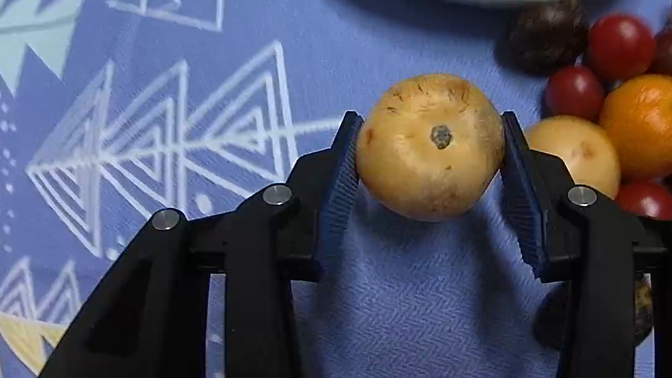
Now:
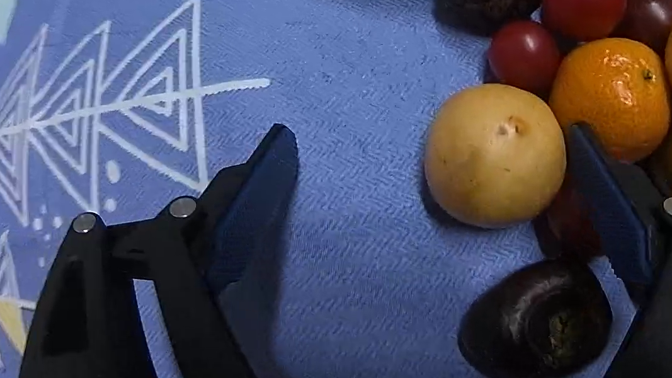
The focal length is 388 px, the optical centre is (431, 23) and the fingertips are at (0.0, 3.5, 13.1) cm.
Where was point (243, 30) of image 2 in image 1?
[326, 74]
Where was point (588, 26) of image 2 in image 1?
[626, 68]
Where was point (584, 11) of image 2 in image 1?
[622, 56]
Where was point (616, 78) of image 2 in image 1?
[652, 109]
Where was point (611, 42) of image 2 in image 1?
[645, 80]
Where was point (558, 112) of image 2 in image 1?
[611, 138]
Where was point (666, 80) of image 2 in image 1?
out of view
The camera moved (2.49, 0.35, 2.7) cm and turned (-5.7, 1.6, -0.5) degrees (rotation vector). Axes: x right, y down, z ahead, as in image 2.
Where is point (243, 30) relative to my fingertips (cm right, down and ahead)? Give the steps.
Match in image 1: (326, 74)
Lens distortion: too large to triangulate
Depth by eye: about 14.8 cm
Right of the camera: about -7.8 cm
Down from the camera: about 0.3 cm
From the fingertips = (right, down, depth) - fingertips = (-7.8, 0.3, 14.8) - (0.0, 3.5, 13.1) = (-7.8, -3.2, 1.7) cm
Between the fingers? no
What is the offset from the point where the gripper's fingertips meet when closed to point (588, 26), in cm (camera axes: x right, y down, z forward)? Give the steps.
Match in image 1: (626, 68)
Lens distortion: too large to triangulate
Depth by eye: about 12.7 cm
Right of the camera: about 5.5 cm
Down from the camera: about 0.1 cm
From the fingertips = (right, down, depth) - fingertips = (5.5, 0.1, 12.7) - (0.0, 3.5, 13.1) = (5.5, -3.4, -0.4) cm
Between the fingers? no
